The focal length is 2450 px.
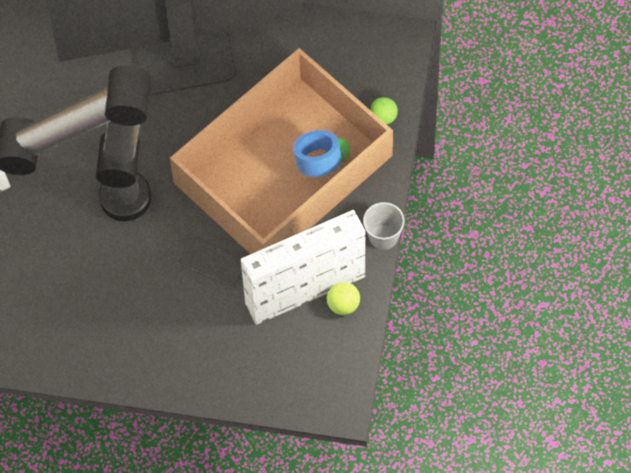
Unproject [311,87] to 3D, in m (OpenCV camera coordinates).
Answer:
(-0.008, -0.342, 5.637)

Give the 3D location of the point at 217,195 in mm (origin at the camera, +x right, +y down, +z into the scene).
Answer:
(-221, -93, 5525)

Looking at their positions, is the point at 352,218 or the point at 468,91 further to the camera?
the point at 468,91

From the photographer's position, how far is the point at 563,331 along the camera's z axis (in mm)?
6116

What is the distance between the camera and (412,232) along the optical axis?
6.245 metres

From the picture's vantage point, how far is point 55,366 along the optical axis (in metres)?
5.351

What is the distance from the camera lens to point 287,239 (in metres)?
5.217

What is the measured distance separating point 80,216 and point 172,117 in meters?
0.322

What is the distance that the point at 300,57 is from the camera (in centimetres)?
556.5

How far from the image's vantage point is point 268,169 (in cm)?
555.2

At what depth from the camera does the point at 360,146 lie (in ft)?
18.285

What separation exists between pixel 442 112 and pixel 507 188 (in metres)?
0.277

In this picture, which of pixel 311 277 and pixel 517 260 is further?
pixel 517 260

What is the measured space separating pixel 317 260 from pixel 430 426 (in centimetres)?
91.6

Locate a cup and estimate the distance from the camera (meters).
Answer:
(383,225), 5.483 meters

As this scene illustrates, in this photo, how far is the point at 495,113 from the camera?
639.1 cm

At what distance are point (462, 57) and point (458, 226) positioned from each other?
497 millimetres
